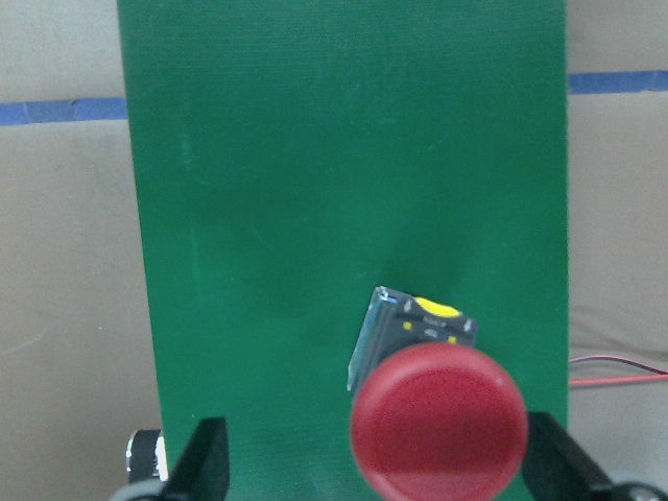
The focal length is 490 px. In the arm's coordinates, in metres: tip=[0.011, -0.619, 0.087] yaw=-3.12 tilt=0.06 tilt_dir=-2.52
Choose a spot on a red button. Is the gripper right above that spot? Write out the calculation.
Red button: at (438, 424)
Spot straight below the gripper: (371, 425)
Gap right in the picture ≈ 0.015 m
Gap up in the picture ≈ 0.012 m
Picture right, in the arm's axes = (cos(yaw), sin(yaw)) = (cos(-3.12), sin(-3.12)) = (-1.000, -0.022)
Picture up, in the arm's axes = (-sin(yaw), cos(yaw)) = (0.022, -1.000)
Move = gap right * picture right + gap up * picture up = 0.015 * (-1.000, -0.022) + 0.012 * (0.022, -1.000) = (-0.015, -0.012) m
New position = tip + move = (0.011, -0.619) + (-0.015, -0.012) = (-0.004, -0.631) m
Length of the move = sqrt((-0.015)^2 + (-0.012)^2) = 0.019 m
Lined up (within 0.02 m)? 0.019 < 0.02, so yes
